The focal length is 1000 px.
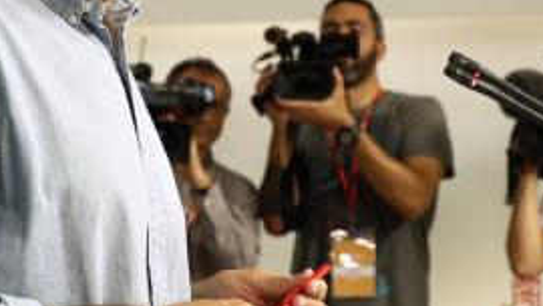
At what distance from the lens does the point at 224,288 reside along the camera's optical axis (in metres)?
1.21

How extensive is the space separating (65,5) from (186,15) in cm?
251

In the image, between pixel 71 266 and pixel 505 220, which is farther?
pixel 505 220

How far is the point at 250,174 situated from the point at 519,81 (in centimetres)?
132

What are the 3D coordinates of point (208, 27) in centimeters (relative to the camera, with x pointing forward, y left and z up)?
(355, 22, 44)

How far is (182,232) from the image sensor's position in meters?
1.06

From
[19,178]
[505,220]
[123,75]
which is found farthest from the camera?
[505,220]

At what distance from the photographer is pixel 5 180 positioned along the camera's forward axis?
90 cm

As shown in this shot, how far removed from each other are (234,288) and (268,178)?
170cm

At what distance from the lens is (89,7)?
1034mm

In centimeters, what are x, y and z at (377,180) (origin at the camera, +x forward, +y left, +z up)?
(266, -28, -7)

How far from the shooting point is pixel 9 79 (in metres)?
0.90

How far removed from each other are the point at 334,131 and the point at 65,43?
5.75 ft

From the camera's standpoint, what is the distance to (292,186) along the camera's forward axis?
2.81 meters

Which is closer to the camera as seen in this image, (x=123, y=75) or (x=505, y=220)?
(x=123, y=75)

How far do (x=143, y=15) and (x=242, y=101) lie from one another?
470 mm

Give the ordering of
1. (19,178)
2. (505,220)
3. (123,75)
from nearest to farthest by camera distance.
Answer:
(19,178)
(123,75)
(505,220)

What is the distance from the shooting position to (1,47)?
903 mm

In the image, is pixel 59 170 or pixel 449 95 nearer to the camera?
pixel 59 170

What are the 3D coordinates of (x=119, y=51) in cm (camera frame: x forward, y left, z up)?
(111, 16, 11)

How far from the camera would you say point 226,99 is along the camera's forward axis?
336cm

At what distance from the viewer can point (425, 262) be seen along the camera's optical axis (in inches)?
109

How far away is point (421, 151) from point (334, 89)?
0.97 feet
